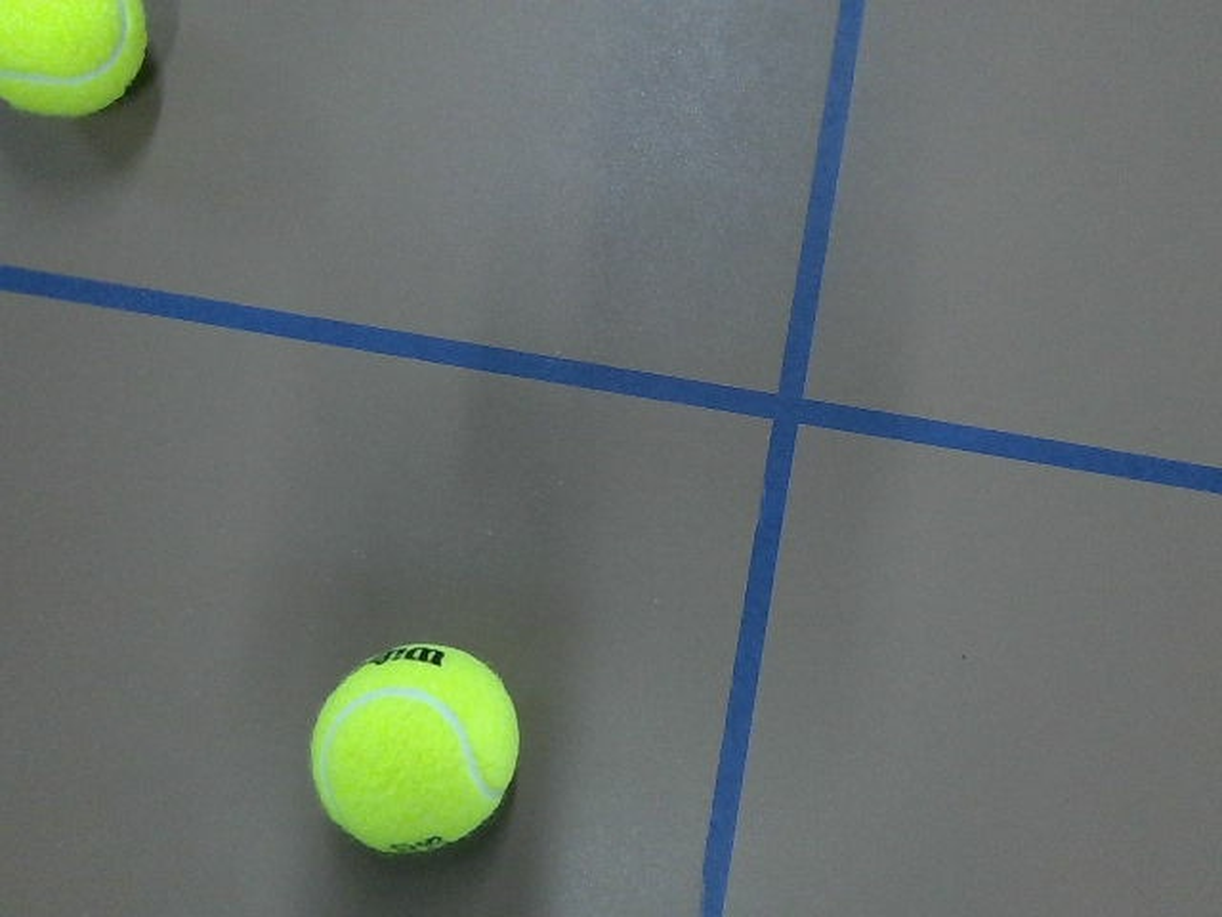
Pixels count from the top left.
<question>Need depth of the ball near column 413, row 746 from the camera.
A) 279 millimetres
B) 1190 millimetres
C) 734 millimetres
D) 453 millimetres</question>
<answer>A</answer>
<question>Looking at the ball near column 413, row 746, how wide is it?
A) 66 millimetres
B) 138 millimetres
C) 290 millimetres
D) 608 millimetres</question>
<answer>A</answer>
